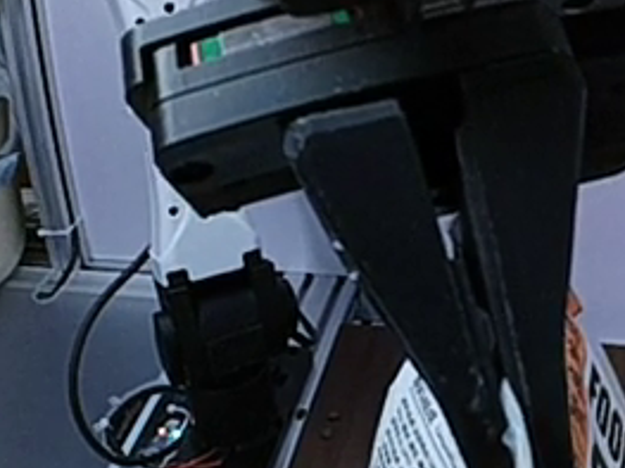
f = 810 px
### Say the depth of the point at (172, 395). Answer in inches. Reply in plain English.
From the viewpoint of this photo, the point at (172, 395) is 24.4 in away.

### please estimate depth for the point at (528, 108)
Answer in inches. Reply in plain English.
Along the camera's viewing axis, the point at (528, 108) is 5.0 in out.

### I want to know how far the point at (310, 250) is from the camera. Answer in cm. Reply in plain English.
The point at (310, 250) has a depth from the camera of 74.9 cm.

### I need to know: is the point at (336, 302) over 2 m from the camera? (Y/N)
N

